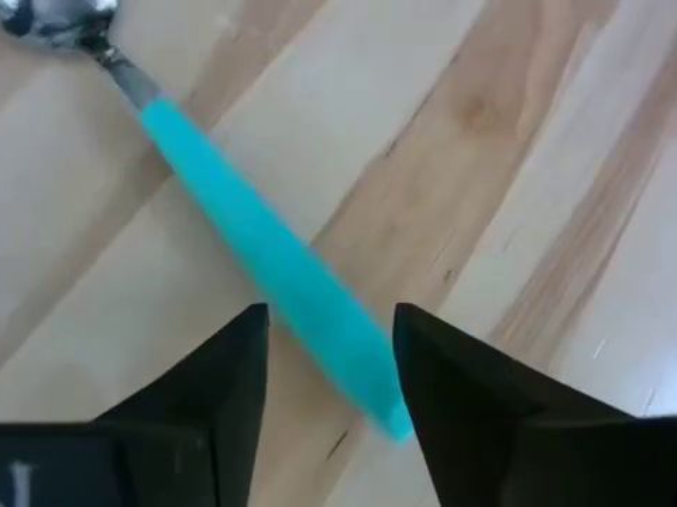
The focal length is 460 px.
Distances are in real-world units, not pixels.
The spot at (268,413) and the spot at (429,283) sit about 0.057 m from each other.
The spot at (604,272) and the spot at (578,327) sit about 0.021 m from each other.
The spot at (113,159) and the spot at (605,240) sit about 0.152 m from each other.
Comparing how far the spot at (578,327) and the spot at (113,159) are from the camera, the farther is the spot at (578,327).
The spot at (429,283) has a depth from the camera of 0.134 m.
The z-distance from the camera to the spot at (605,240) is 0.156 m.
Along the camera's viewing axis, the spot at (604,272) is 0.154 m out.
The spot at (90,159) has a depth from the camera of 0.111 m.
